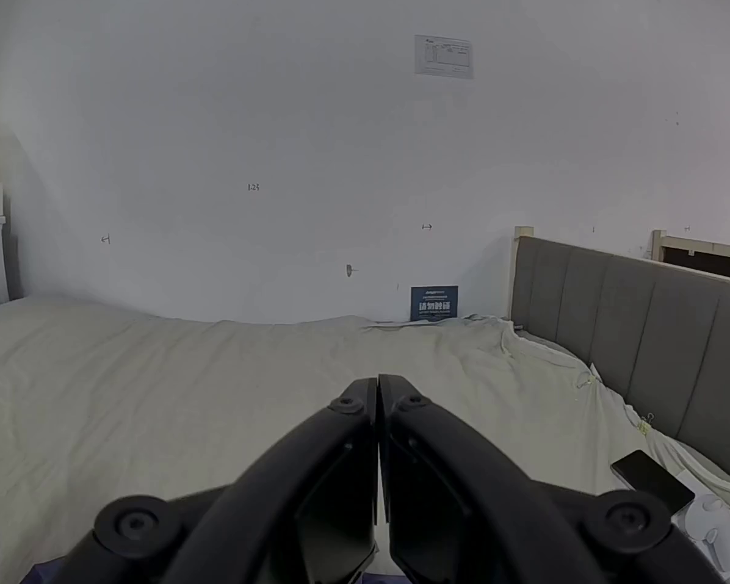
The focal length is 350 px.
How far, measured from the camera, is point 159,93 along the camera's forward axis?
3.339ft

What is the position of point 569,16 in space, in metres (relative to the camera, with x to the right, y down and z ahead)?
(0.903, -1.167, 0.995)

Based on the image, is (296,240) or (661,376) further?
(296,240)

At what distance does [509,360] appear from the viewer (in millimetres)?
845

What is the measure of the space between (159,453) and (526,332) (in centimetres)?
101.2

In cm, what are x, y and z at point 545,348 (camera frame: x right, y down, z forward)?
(47.4, 16.5, 84.3)

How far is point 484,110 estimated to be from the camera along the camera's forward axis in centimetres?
110.7

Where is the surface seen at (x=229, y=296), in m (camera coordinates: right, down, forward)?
(-0.495, 0.030, 1.223)

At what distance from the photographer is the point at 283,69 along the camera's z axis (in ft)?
3.390

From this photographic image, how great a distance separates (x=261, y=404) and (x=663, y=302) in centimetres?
81.1

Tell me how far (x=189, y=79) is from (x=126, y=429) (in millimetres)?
1163

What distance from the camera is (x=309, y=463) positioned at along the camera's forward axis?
7.0 centimetres

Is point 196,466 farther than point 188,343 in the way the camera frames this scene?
No

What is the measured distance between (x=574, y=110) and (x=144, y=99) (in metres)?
1.740

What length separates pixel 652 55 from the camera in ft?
3.406

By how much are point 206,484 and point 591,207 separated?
1.553 m

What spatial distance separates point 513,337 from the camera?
37.64 inches

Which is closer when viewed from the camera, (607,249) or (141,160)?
(141,160)

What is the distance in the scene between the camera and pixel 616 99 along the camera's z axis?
1.103m

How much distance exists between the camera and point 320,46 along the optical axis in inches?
40.04

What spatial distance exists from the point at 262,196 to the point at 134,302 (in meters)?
0.694
